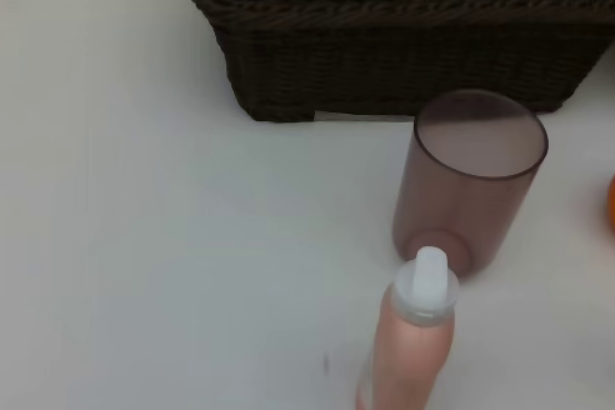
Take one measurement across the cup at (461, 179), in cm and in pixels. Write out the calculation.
Actual size ≈ 6.4 cm
Endpoints: (406, 161), (522, 200)
Size in the image = √((522 - 406)² + (200 - 161)²) = 122 px
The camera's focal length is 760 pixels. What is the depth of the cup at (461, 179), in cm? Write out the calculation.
Depth = focal length × actual size / size in the image = 760 × 6.4 / 122 = 39.9 cm
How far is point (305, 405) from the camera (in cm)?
41.2
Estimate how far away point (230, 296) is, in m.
0.452
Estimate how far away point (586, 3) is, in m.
0.459
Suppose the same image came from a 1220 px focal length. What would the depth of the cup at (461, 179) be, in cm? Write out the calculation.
Depth = focal length × actual size / size in the image = 1220 × 6.4 / 122 = 64.0 cm
